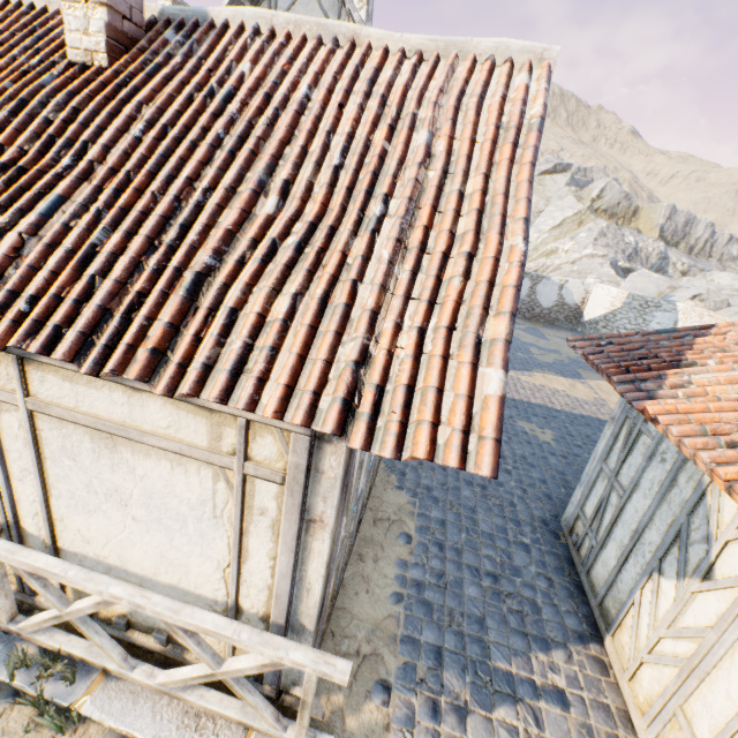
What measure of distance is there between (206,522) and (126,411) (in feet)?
3.42

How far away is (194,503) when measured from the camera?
9.30 feet

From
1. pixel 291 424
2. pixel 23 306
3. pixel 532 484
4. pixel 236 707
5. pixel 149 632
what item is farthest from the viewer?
pixel 532 484

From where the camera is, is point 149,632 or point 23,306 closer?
point 23,306

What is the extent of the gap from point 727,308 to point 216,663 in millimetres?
28438

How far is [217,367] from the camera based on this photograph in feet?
7.93

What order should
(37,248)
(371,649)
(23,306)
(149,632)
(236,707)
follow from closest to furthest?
(23,306), (37,248), (236,707), (149,632), (371,649)

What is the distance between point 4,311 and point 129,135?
6.55 feet

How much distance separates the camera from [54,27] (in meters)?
4.32

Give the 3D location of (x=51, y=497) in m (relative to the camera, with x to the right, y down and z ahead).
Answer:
(-2.74, 1.11, 3.18)

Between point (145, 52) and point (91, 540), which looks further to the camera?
point (145, 52)

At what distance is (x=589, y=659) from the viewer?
13.9ft

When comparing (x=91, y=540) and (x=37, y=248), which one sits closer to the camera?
(x=37, y=248)

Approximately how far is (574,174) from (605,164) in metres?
33.3

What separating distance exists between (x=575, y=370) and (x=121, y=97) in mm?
16166

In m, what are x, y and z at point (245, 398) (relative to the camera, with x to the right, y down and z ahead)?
(-0.76, 0.18, 2.26)

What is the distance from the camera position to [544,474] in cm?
764

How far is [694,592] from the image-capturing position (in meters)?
3.40

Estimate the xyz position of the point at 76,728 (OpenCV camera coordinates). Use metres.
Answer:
(-2.37, 2.91, 2.99)

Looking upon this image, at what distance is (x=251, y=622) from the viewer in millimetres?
3164

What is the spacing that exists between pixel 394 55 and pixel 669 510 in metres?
5.67

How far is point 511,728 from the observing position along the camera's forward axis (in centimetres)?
350

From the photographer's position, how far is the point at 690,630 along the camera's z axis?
3338 millimetres
